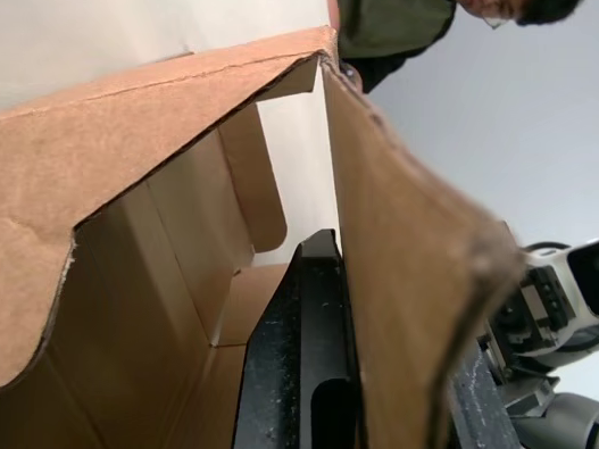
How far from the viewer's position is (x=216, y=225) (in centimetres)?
16.3

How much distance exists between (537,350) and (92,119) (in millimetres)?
274

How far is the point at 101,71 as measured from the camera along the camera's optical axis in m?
0.114

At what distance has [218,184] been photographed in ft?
0.537

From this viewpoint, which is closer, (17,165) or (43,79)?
(17,165)

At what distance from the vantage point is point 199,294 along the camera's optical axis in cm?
14.4

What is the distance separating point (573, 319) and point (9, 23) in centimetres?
27.8

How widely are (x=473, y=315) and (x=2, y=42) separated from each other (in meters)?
0.096

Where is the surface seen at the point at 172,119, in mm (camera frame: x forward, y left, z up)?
(53, 15, 13)

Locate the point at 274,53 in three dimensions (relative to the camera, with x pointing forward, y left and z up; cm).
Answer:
(6.1, 0.3, 2.3)

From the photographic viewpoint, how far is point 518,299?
262mm

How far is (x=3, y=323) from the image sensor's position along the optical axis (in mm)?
50

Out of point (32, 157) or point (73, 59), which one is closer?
point (32, 157)

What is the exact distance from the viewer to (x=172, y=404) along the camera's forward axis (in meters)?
0.117

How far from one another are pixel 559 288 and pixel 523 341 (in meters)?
0.038

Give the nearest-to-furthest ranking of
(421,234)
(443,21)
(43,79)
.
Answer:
(421,234)
(43,79)
(443,21)

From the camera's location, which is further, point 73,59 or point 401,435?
point 73,59

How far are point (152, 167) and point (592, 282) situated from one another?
26.6cm

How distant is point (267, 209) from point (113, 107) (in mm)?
139

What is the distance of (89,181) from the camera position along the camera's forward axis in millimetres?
53

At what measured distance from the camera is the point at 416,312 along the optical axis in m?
0.048

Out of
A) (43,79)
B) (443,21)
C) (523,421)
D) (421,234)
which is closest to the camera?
(421,234)

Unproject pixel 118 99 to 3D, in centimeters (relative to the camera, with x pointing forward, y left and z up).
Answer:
(6.1, 2.5, 1.7)
